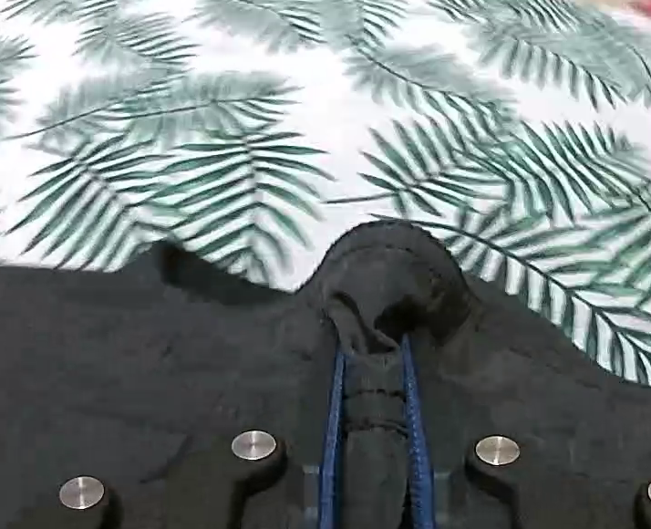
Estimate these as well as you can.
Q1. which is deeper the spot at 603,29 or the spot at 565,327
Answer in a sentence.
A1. The farther one is the spot at 603,29.

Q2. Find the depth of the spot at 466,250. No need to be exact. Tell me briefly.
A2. Roughly 9 inches.

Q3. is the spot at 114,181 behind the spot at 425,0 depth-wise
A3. Nope

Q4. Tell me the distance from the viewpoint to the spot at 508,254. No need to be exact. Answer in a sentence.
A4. It's about 9 inches away.

